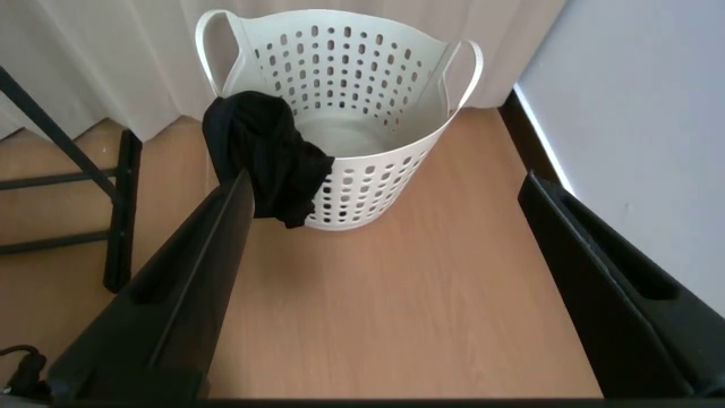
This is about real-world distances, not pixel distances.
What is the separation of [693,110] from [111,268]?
1.107m

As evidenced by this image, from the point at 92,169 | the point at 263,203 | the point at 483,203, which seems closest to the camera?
the point at 263,203

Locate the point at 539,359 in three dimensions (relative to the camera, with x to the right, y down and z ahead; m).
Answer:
(0.373, 0.324, 0.767)

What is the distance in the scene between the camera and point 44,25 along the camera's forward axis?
0.631 metres

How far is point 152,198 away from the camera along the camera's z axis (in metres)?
0.869

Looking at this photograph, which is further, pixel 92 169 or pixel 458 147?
pixel 458 147

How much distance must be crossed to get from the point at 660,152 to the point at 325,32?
68.4cm

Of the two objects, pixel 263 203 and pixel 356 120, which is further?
pixel 356 120

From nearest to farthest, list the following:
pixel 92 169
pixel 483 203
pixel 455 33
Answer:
1. pixel 92 169
2. pixel 455 33
3. pixel 483 203

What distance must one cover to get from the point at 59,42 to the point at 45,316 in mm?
524

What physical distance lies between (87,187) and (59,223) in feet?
0.328

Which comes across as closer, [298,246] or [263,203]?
[263,203]

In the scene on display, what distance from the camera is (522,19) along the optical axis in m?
0.830

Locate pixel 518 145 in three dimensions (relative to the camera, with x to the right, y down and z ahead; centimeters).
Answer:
(44.6, -16.6, 104.8)

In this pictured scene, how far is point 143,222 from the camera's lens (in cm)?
83.7

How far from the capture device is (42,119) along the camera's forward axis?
58.9cm

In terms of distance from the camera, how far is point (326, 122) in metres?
0.984

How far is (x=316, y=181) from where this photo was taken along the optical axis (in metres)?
0.583

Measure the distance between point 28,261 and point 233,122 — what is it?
59.3 cm

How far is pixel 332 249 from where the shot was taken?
0.847 meters

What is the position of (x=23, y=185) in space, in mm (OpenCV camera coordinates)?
(-775, -44, 840)

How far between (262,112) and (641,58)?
2.257ft

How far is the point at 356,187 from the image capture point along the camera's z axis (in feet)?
2.147
